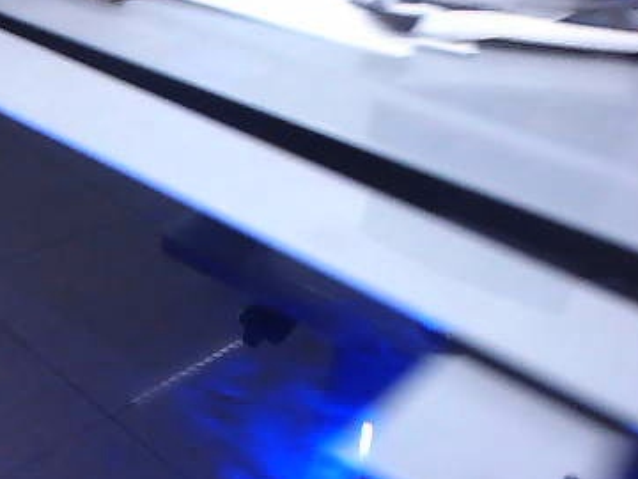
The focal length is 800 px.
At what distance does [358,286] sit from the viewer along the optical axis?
15.0 cm

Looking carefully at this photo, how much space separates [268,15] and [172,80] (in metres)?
0.067

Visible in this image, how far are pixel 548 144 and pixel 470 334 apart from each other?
0.089m

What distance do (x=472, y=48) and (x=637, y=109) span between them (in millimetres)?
60

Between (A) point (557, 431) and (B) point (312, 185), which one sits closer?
(A) point (557, 431)

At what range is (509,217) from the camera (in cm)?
18.4

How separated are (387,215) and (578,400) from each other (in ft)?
0.187

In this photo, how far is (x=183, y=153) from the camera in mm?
183

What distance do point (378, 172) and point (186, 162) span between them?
0.156 ft

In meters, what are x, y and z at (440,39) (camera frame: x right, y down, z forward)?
(0.043, -0.071, 0.281)

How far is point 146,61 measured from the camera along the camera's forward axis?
0.725ft

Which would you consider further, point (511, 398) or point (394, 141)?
point (394, 141)

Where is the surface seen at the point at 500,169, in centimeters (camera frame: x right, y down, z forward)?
(4.4, -1.7, 19.6)

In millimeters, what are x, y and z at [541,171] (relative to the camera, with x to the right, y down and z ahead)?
(55, -17, 198)

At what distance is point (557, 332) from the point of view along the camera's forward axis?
0.482ft

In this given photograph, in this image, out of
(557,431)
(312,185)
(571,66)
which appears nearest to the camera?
(557,431)

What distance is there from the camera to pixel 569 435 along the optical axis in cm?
12.9

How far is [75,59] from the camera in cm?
22.8

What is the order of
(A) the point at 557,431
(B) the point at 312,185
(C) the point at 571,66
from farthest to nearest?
(C) the point at 571,66
(B) the point at 312,185
(A) the point at 557,431

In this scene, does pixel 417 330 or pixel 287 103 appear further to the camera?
pixel 287 103

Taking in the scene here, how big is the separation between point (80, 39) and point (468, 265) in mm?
132

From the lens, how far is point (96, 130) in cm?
18.6

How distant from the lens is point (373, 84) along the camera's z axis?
0.763 feet
